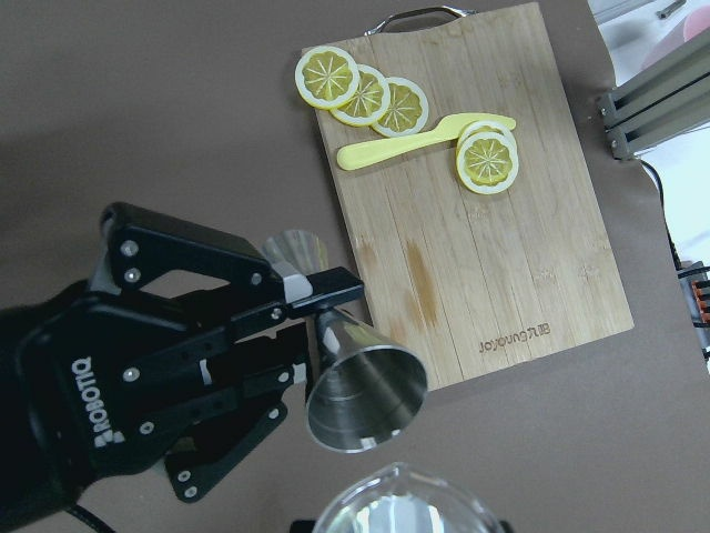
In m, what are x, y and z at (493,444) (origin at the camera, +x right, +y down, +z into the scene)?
(0.126, 0.166, 0.474)

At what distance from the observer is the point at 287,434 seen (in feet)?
1.48

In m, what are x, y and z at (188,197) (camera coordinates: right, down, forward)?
(-0.151, -0.061, 0.459)

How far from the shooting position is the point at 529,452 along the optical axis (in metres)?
0.48

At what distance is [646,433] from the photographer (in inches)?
19.39

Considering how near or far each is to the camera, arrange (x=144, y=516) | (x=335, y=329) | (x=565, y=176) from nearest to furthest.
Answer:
(x=335, y=329), (x=144, y=516), (x=565, y=176)

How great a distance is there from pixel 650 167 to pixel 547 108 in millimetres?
226

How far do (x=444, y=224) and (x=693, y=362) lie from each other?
288mm

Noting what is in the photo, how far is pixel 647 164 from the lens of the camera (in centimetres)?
62.4

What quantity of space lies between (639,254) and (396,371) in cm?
39.1

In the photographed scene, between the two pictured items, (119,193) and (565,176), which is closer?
(119,193)

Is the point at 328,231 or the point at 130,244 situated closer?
the point at 130,244

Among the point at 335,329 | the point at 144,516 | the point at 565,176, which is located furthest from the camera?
the point at 565,176

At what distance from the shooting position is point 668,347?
0.50 m

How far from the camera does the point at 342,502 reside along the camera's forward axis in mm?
160

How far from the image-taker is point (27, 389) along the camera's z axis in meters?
0.17

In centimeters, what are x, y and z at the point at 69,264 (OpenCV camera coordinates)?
(-24.7, 0.0, 44.2)

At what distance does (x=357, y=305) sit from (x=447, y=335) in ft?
0.28

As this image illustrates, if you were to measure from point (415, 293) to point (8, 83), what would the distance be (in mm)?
404

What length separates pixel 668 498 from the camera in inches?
19.29

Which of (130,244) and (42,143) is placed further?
(42,143)

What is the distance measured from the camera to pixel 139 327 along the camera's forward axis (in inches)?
7.27

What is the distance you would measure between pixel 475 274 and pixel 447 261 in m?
0.03
